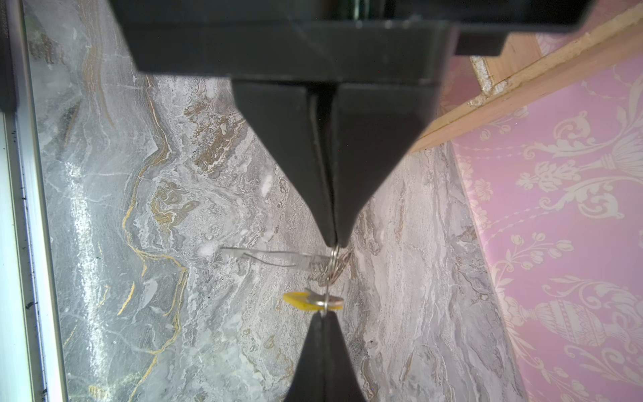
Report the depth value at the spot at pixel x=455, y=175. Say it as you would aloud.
twenty-two inches
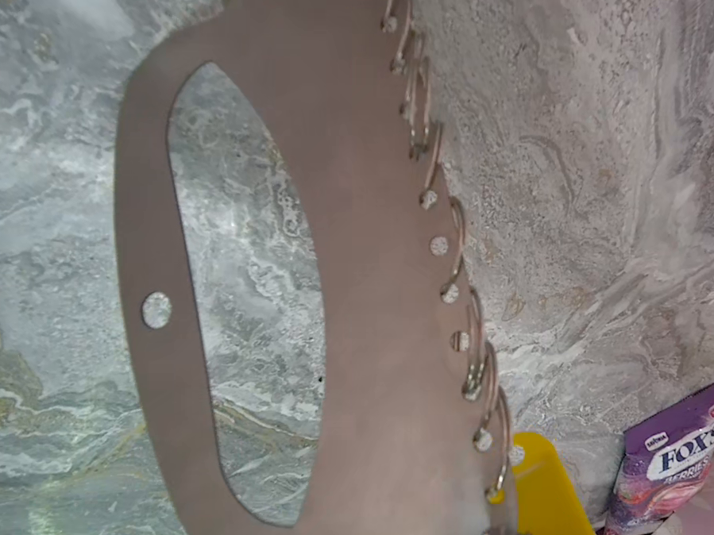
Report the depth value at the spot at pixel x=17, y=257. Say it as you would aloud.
seven inches
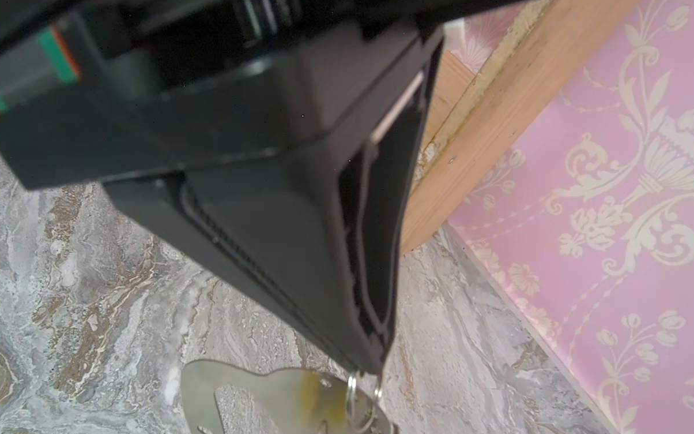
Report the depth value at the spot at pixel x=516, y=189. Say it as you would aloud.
twenty-four inches
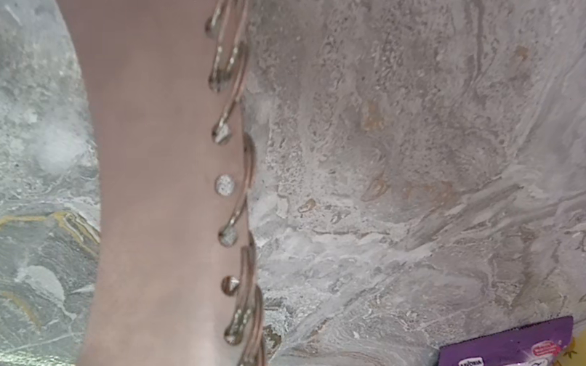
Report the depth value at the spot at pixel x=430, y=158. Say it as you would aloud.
nine inches
